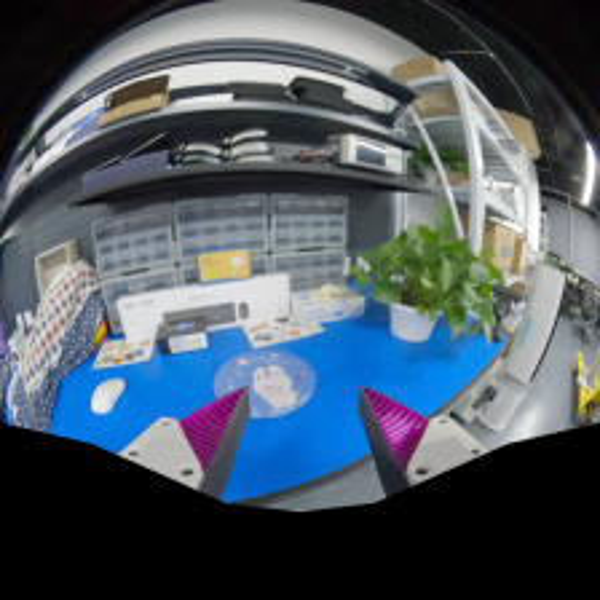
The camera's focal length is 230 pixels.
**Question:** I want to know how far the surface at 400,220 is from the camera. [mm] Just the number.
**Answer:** 1032

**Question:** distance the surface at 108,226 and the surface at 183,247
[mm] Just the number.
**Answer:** 266

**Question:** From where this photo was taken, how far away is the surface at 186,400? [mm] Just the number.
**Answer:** 396

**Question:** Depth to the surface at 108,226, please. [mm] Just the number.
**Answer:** 480

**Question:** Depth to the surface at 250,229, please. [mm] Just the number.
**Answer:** 667

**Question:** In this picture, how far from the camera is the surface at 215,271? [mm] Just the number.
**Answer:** 606

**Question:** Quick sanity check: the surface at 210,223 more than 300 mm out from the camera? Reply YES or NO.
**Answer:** YES

